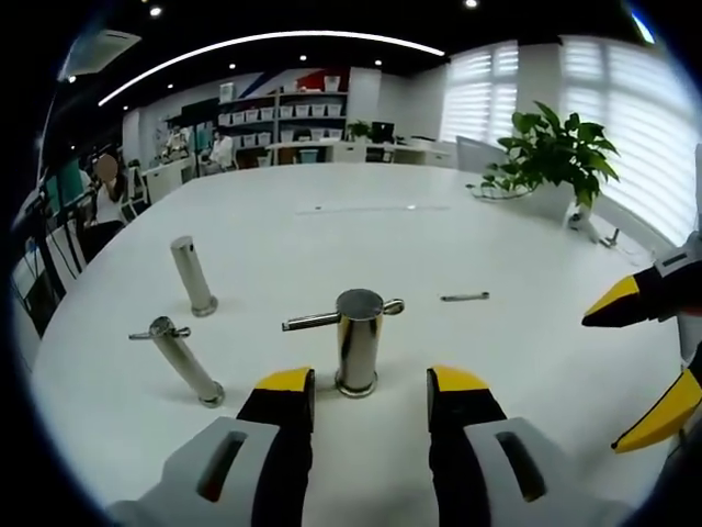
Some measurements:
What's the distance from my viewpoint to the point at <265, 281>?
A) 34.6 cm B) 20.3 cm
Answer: B
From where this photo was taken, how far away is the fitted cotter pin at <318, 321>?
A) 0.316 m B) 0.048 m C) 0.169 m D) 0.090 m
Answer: D
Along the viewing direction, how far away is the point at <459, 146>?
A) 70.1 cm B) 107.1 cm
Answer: B
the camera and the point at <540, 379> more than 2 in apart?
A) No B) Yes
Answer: B
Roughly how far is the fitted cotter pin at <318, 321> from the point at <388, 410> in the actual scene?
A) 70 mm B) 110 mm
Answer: A
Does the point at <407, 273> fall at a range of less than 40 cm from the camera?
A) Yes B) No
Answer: A
